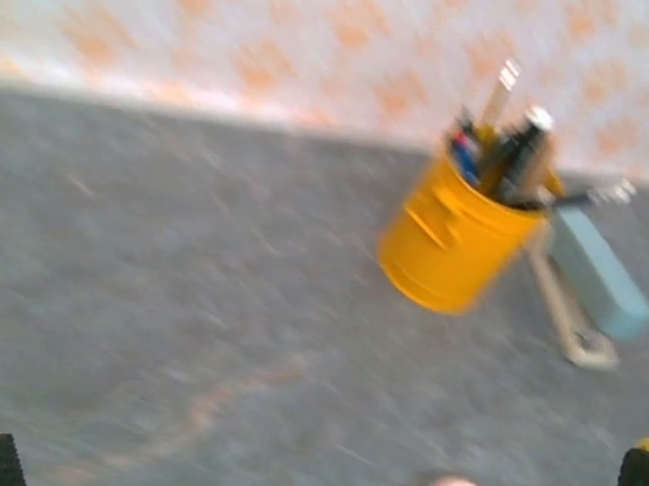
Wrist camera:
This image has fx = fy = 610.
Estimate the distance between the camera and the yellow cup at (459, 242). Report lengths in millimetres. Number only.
423
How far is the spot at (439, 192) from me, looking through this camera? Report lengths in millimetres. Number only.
411
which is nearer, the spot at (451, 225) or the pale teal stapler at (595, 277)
spot at (451, 225)
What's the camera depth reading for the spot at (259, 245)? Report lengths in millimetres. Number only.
457
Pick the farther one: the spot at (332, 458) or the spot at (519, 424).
spot at (519, 424)
